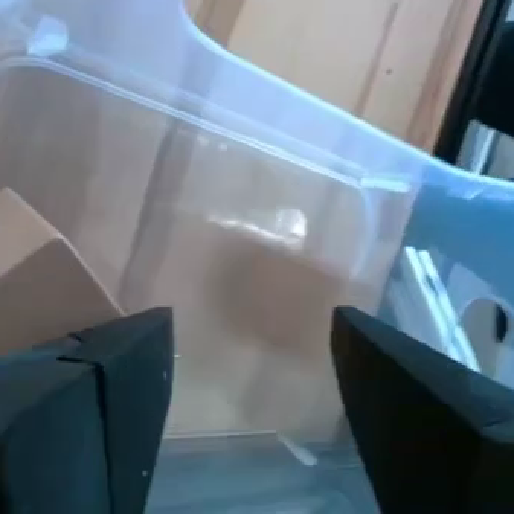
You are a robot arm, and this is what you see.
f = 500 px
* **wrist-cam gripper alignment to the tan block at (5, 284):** 4 centimeters left, then 2 centimeters up.
